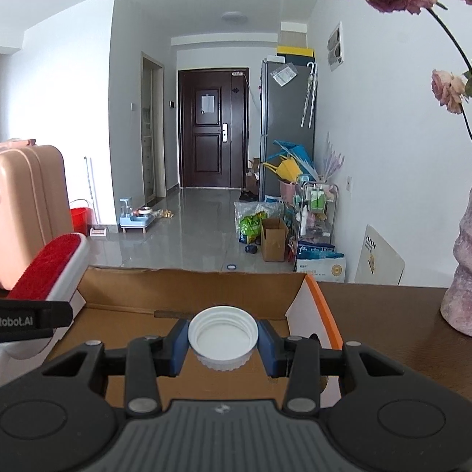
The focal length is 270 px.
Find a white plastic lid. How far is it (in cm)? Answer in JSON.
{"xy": [221, 333], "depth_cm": 13.5}
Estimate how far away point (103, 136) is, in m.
2.238
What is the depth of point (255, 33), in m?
2.977
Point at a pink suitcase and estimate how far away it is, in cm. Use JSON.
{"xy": [9, 202], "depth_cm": 28.4}
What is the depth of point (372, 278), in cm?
110.3
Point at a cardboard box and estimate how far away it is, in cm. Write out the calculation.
Pixel: (273, 230)
Opposite edges: (261, 240), (285, 240)
Size in the image = 285 - 261 = 24 px
Physical size ≈ 19.1 cm
Depth = focal length · physical size / size in the image = 270 · 19.1 / 24 = 214.9 cm
